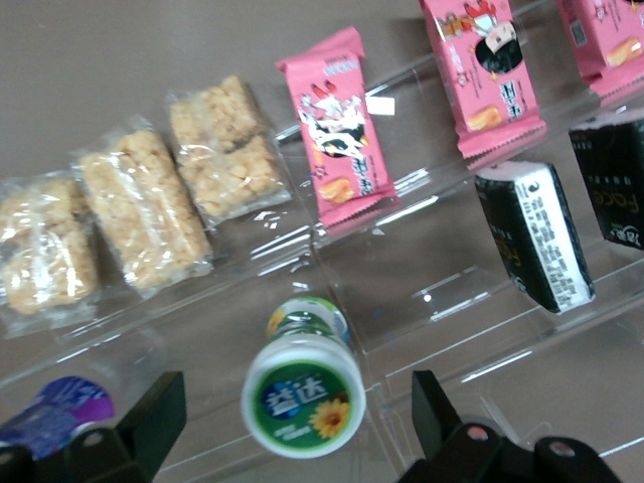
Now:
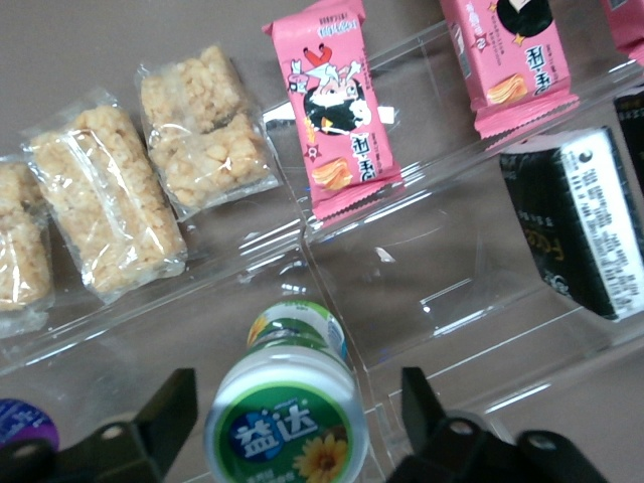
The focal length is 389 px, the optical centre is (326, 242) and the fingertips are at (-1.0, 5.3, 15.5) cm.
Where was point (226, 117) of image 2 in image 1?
[244, 137]
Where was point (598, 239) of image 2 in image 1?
[544, 251]
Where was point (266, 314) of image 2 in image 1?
[282, 308]
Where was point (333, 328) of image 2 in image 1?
[338, 319]
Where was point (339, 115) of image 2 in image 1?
[342, 141]
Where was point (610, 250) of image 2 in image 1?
[553, 259]
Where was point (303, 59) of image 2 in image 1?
[311, 94]
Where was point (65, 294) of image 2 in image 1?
[108, 289]
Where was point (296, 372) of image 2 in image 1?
[311, 353]
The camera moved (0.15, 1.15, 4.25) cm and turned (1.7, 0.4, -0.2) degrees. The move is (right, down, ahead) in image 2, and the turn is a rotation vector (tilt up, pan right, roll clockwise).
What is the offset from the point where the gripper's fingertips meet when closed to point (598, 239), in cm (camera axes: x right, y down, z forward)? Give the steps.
In image 1: (544, 251)
Lens distortion: small
Without the rotation = (544, 251) rotated by (-1.7, -0.4, 0.2) degrees = (541, 263)
Disparity in x = 541 − 598 = -57 px
Pixels from centre = 541 − 326 = 215 px
Depth = (focal length × move right − pixels from centre × move ahead) ÷ disparity = (389 × 0.15 − 215 × 4.25) ÷ (-57) = (58.35 − 913.75) ÷ (-57) = -855.4 ÷ (-57) = 15.0 cm
Right of the camera = (x − centre x) × depth ÷ focal length = (598 − 326) × 15.0 ÷ 389 = 10.5 cm
Down from the camera = (y − centre y) × depth ÷ focal length = (239 − 242) × 15.0 ÷ 389 = -0.1 cm
Offset = (right, down, depth) − fingertips = (10.5, -0.1, 15.0) − (-1.0, 5.3, 15.5) = (11.5, -5.4, -0.5) cm
Between the fingers? no
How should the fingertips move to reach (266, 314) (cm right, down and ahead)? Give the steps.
In image 1: (282, 308)
Lens distortion: small
Without the rotation = (282, 308) rotated by (-1.7, -0.4, 0.2) degrees = (279, 320)
Disparity in x = 279 − 266 = 13 px
Pixels from centre = 279 − 326 = -47 px
Depth = (focal length × move right − pixels from centre × move ahead) ÷ disparity = (389 × 0.15 − (-47) × 4.25) ÷ 13 = (58.35 − (-199.75)) ÷ 13 = 258.1 ÷ 13 = 19.9 cm
Right of the camera = (x − centre x) × depth ÷ focal length = (266 − 326) × 19.9 ÷ 389 = -3.1 cm
Down from the camera = (y − centre y) × depth ÷ focal length = (314 − 242) × 19.9 ÷ 389 = 3.7 cm
Offset = (right, down, depth) − fingertips = (-3.1, 3.7, 19.9) − (-1.0, 5.3, 15.5) = (-2.1, -1.6, 4.4) cm
Between the fingers? no
